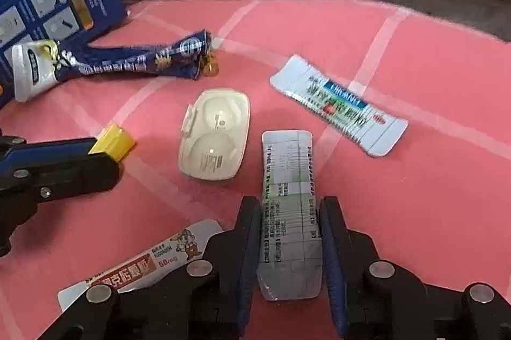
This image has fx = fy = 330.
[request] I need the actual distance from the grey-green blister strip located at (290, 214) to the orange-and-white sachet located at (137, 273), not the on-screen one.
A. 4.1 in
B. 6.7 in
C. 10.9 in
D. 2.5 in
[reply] D.
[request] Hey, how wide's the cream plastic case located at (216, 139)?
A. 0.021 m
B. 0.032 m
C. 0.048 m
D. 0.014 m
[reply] B.
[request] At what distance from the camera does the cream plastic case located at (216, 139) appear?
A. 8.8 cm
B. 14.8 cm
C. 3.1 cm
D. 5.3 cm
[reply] B.
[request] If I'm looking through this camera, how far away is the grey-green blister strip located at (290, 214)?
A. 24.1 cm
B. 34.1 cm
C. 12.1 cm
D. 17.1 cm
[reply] C.
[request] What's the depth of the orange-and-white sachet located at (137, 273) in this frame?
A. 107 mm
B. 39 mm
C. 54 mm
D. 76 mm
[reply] A.
